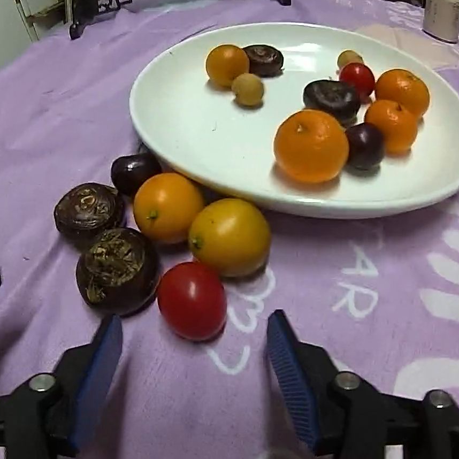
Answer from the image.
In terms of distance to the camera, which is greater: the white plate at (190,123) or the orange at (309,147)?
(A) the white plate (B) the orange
A

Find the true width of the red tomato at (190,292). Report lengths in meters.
0.028 meters

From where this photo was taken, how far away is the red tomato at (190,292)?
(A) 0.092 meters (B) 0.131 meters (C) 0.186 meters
B

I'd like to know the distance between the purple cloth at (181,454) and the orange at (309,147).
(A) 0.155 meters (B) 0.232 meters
A

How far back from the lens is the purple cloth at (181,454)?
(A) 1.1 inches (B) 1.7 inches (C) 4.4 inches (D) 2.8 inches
C

